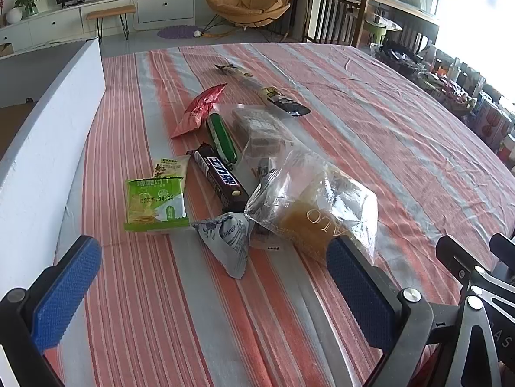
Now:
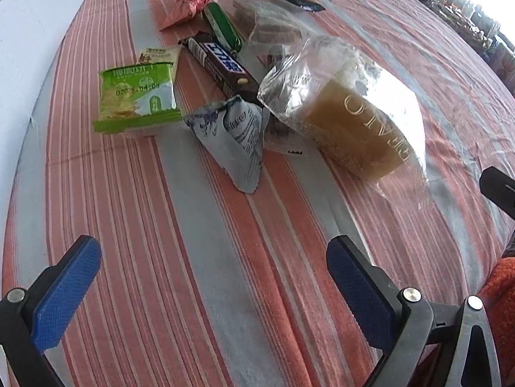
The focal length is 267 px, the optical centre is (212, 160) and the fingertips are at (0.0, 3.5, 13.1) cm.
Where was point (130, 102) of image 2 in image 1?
[151, 210]
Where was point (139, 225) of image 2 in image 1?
[158, 299]
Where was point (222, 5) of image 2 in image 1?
[223, 115]
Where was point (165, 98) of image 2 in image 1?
[178, 208]
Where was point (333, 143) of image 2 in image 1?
[302, 242]
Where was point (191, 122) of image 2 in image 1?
[196, 225]
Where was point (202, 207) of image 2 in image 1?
[204, 288]
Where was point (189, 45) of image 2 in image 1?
[195, 157]
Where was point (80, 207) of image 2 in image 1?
[112, 284]
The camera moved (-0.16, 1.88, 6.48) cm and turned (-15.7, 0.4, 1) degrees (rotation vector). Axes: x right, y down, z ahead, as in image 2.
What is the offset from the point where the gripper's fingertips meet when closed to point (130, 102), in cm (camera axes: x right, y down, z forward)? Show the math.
In image 1: (151, 210)
Lens distortion: too large to triangulate
Depth by eye ≈ 16.3 cm
Right of the camera ≈ -5.3 cm
Down from the camera ≈ -3.7 cm
From the fingertips = (right, down, depth) − fingertips = (-5.3, -3.7, 16.3) − (0.0, 3.5, 13.1) = (-5.3, -7.2, 3.2) cm
Between the fingers? no
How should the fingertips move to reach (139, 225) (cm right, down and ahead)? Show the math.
In image 1: (158, 299)
Lens distortion: too large to triangulate
Depth by eye ≈ 14.5 cm
Right of the camera ≈ -4.2 cm
Down from the camera ≈ 3.7 cm
From the fingertips = (right, down, depth) − fingertips = (-4.2, 3.7, 14.5) − (0.0, 3.5, 13.1) = (-4.2, 0.2, 1.4) cm
Between the fingers? maybe
